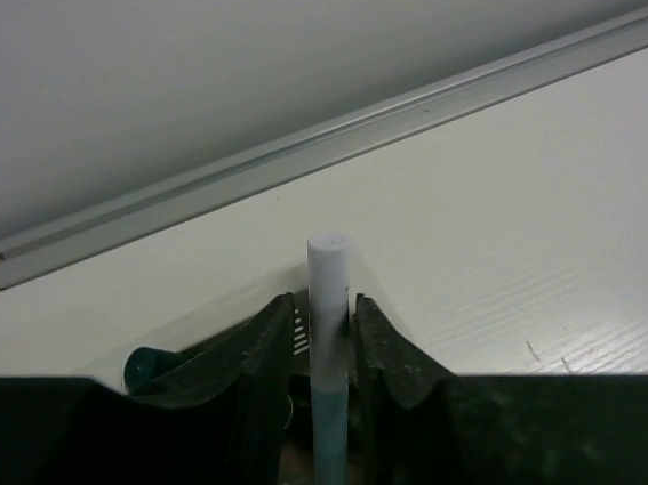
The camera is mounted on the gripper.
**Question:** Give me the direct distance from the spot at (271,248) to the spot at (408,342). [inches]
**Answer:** Estimated: 8.5 in.

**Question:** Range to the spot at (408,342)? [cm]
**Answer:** Roughly 10.1 cm.

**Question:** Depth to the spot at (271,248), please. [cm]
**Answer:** Roughly 30.9 cm from the viewpoint.

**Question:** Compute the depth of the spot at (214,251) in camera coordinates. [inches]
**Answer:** The depth is 12.3 in.

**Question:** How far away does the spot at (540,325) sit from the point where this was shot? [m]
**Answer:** Looks like 0.274 m.

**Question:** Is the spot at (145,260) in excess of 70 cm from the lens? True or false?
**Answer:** false

